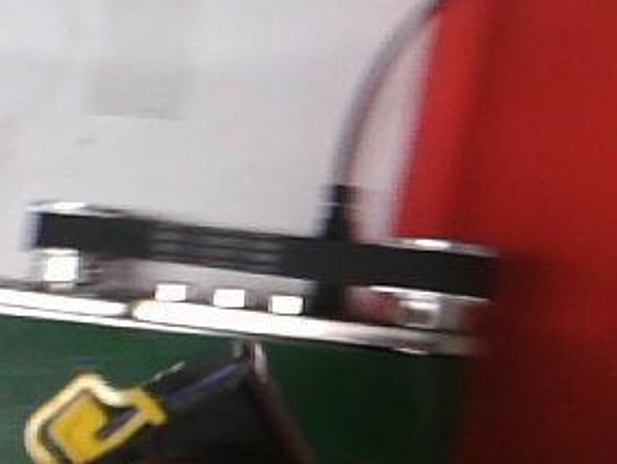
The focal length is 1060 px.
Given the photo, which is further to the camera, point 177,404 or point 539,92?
point 539,92

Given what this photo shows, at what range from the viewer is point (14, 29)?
12.36 inches

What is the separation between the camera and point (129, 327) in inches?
9.25

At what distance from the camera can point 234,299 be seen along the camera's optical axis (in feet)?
0.81

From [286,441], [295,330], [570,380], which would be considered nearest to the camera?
[286,441]

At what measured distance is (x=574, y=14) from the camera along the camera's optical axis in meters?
0.31

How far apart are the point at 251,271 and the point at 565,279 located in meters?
0.10

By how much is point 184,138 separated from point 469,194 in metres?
0.08

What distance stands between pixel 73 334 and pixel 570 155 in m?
0.15

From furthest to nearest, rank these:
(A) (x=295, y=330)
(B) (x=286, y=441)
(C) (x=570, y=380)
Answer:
1. (C) (x=570, y=380)
2. (A) (x=295, y=330)
3. (B) (x=286, y=441)

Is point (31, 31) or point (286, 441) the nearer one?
point (286, 441)

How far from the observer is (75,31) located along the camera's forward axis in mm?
314

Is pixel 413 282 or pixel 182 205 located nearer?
pixel 413 282

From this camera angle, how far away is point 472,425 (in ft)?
0.99

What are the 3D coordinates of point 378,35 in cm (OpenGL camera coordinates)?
(2.0, 5.6, -31.3)

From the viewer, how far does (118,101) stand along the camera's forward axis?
31.2 centimetres

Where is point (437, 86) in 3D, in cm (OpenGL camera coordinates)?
(3.5, 4.0, -30.1)

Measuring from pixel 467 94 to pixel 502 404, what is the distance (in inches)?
3.36

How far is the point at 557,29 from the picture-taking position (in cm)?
30.7

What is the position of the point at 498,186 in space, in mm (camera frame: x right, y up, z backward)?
(52, 12, -304)

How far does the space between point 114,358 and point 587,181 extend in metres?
0.14

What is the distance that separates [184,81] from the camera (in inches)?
12.31
